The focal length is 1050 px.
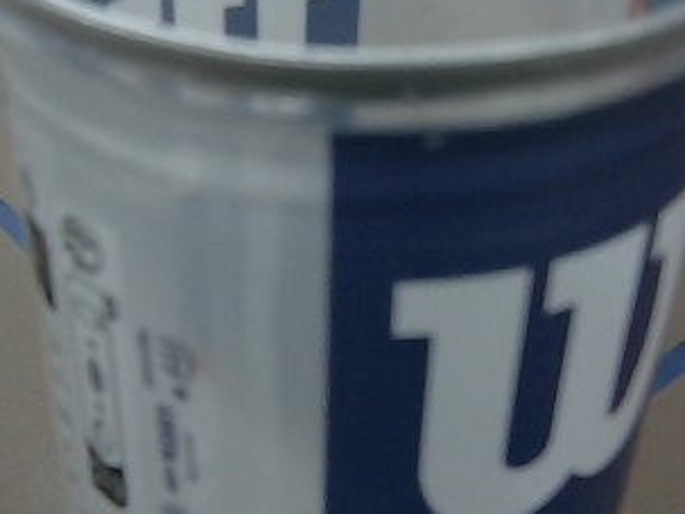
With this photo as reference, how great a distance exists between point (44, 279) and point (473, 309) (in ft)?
0.147

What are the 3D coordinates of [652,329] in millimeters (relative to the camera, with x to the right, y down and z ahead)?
(40, 9, 141)

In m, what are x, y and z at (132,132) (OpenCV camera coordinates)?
(-0.016, -0.010, 0.081)

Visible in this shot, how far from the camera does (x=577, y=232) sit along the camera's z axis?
8.4cm

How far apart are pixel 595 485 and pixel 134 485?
1.84 inches

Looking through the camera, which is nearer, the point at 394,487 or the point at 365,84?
the point at 365,84

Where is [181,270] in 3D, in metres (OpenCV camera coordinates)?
(-0.013, 0.001, 0.086)

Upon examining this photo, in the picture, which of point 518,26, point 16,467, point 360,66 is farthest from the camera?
point 16,467

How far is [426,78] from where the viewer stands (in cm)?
7.4

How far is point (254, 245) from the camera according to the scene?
0.269 ft

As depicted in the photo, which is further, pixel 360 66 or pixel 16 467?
pixel 16 467

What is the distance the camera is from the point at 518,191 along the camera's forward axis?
0.262ft

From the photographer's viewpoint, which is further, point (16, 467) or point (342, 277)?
point (16, 467)

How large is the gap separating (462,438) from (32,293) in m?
0.327

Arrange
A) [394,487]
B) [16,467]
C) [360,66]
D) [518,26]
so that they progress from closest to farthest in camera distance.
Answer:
1. [360,66]
2. [394,487]
3. [518,26]
4. [16,467]

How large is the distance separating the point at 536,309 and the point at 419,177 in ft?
0.057

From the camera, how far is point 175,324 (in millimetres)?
90

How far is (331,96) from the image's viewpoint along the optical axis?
0.241 ft

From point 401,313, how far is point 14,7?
40 millimetres

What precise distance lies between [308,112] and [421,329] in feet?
0.069

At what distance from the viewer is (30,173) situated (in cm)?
9.5

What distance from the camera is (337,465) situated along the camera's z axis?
94mm

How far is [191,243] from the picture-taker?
8.4cm
